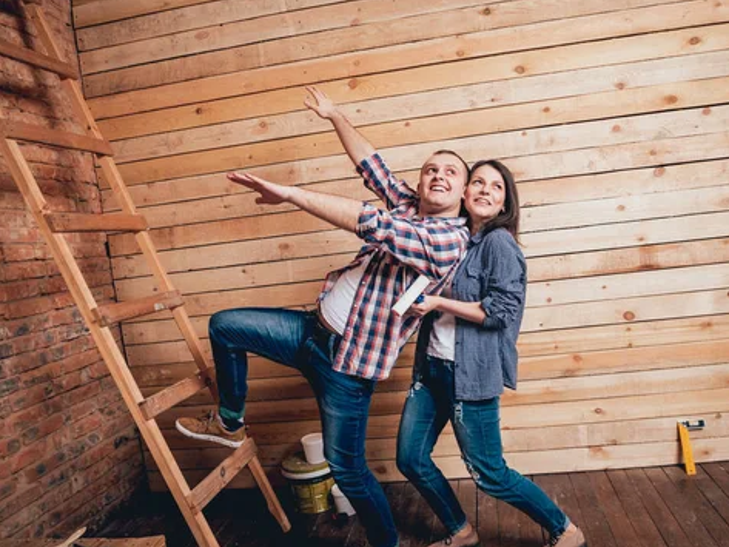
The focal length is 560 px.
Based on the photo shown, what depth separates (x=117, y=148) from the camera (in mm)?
3314

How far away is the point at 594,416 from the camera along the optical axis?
10.3ft

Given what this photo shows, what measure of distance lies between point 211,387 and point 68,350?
2.85ft

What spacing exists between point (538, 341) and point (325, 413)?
4.74 ft

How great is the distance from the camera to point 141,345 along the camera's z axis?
339cm

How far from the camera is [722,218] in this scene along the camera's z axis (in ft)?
9.73

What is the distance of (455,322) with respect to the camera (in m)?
2.24

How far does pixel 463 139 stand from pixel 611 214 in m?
0.87

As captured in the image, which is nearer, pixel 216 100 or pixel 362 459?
pixel 362 459

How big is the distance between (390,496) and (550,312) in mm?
1353

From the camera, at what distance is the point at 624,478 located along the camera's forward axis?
3.04 m

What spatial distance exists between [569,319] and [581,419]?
1.89 ft

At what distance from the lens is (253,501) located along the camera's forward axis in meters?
3.21

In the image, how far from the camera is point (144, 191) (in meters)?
3.30

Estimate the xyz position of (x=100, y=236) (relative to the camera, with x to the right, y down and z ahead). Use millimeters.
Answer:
(-1569, -218, 3329)

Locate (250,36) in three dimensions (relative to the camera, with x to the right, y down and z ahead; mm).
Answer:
(-632, -1307, 3161)

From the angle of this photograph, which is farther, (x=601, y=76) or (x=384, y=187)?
(x=601, y=76)

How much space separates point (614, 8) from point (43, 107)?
3.00 meters

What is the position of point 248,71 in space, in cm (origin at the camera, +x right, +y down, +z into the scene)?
(-64, -112, 317)

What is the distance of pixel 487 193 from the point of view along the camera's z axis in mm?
2233
